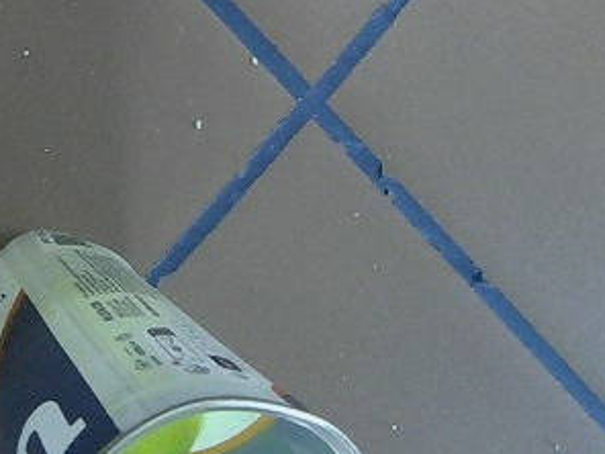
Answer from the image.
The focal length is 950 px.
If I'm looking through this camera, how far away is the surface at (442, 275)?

465 mm

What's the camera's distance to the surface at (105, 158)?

383 mm

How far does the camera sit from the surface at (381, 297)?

452 mm

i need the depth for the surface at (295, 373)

439 mm

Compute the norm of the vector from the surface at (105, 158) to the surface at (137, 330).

149 mm

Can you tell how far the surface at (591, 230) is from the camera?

499 mm

